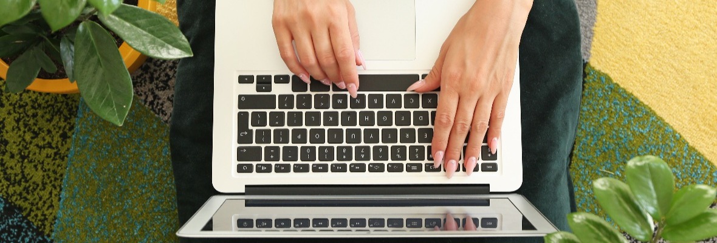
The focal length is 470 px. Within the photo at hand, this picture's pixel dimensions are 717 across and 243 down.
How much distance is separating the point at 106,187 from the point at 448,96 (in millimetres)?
739

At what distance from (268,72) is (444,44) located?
228 mm

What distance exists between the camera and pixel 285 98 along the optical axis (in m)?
0.60

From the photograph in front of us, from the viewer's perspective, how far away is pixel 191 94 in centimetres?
63

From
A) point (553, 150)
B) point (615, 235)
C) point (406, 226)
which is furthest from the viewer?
point (553, 150)

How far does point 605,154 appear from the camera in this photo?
97cm

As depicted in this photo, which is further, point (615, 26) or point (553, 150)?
point (615, 26)

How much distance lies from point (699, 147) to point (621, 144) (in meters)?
0.17

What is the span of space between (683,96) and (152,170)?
110 cm

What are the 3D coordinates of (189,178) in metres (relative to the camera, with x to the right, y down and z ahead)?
(-0.23, 0.08, 0.63)

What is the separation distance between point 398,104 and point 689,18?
2.50ft

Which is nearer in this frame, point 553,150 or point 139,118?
point 553,150

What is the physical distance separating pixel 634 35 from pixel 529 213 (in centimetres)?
65

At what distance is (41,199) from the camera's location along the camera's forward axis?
95 centimetres

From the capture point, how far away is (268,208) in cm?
56

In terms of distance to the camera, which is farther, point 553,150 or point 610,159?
point 610,159

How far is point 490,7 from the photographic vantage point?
0.58 meters

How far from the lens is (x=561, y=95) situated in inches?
24.7

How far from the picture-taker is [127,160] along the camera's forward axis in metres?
0.95

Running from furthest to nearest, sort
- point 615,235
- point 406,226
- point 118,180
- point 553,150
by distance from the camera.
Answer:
1. point 118,180
2. point 553,150
3. point 406,226
4. point 615,235

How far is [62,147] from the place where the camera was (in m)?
0.95

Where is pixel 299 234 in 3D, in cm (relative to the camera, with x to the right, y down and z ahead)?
(-6, 12, 49)

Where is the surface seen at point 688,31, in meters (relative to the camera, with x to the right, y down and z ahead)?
(0.68, -0.19, 0.97)
